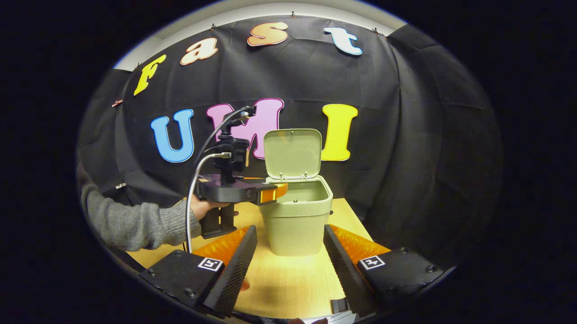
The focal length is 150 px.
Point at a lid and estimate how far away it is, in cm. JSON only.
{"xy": [293, 145], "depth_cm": 46.5}
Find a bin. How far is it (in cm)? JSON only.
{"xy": [295, 217], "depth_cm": 34.1}
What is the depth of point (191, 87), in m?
0.467
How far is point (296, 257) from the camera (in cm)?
40.6
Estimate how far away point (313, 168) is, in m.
0.506
